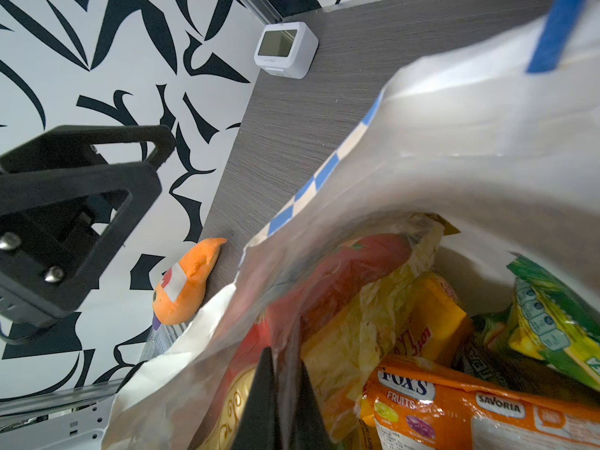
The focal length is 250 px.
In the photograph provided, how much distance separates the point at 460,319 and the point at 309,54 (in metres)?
0.47

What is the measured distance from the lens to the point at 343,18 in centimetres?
45.6

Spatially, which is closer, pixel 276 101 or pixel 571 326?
pixel 571 326

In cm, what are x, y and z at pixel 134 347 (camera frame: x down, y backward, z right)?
(32.9, -71.1, -47.6)

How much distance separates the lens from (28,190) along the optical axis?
107mm

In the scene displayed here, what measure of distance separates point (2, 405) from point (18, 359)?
0.10 metres

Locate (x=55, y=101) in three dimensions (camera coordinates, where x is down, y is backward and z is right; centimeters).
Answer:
(-21.1, -44.7, -44.2)

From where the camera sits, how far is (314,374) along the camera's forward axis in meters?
0.12

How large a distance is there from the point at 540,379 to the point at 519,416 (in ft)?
0.09

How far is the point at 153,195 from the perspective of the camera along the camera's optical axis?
128mm

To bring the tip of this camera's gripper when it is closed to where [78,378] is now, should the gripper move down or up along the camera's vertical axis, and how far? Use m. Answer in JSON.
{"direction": "down", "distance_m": 0.321}

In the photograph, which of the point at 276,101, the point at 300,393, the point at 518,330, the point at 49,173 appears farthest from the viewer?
the point at 276,101

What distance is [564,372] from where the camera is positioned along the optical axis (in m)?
0.13

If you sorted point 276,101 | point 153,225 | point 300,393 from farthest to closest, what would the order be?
1. point 153,225
2. point 276,101
3. point 300,393

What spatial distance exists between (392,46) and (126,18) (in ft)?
1.60

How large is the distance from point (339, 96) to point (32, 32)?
51.1 centimetres

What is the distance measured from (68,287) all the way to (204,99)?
23.24 inches

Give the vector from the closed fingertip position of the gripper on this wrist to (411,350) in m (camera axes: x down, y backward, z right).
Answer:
(0.040, -0.102, 0.089)

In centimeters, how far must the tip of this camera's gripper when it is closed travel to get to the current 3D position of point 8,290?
13.6

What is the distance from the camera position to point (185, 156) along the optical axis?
627mm

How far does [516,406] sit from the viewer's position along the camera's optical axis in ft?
0.47

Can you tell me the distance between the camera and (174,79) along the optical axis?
555 mm

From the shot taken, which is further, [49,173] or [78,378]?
[78,378]

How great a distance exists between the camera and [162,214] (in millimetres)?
638

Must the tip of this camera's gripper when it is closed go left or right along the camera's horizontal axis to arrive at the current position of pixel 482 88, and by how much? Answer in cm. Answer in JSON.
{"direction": "right", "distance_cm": 4.1}

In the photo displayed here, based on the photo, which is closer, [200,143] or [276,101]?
[276,101]

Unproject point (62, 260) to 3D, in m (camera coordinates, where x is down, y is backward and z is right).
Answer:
(0.017, -0.128, -0.124)
